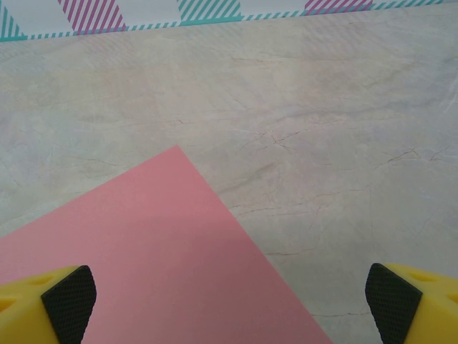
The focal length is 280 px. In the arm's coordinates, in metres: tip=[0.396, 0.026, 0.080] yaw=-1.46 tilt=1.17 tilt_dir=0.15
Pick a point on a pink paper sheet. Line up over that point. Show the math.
Pink paper sheet: at (182, 276)
Going straight down, the gripper lands at: (244, 327)
Offset right in the image ≈ -0.035 m
Offset up in the image ≈ 0.029 m
Image right, in the arm's axes = (cos(yaw), sin(yaw)) = (cos(-1.46), sin(-1.46)) = (0.111, -0.994)
Image up, in the arm's axes = (-sin(yaw), cos(yaw)) = (0.994, 0.111)
Move = offset right × image right + offset up × image up = -0.035 × (0.111, -0.994) + 0.029 × (0.994, 0.111) = (0.025, 0.038) m
New position = tip + move = (0.396, 0.026) + (0.025, 0.038) = (0.421, 0.064) m
Distance to move = √(0.025² + 0.038²) = 0.045 m
Lined up already (within 0.02 m)? 0.045 ≥ 0.02, so no
